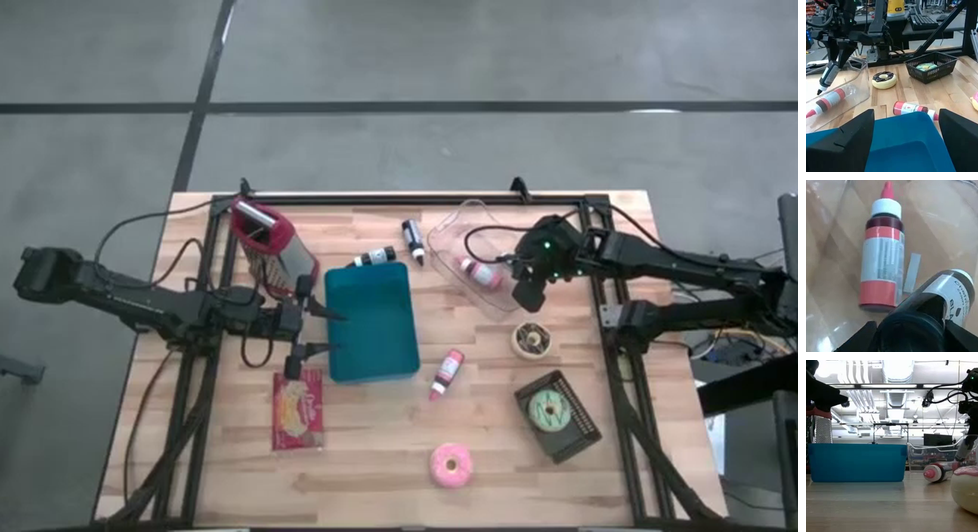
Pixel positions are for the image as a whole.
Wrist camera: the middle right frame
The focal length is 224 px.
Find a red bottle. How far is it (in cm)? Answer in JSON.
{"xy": [881, 263], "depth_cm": 17.6}
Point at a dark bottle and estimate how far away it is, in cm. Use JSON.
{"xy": [928, 335], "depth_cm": 8.9}
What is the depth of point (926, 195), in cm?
23.3
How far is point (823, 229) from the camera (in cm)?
22.0
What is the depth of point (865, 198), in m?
0.229
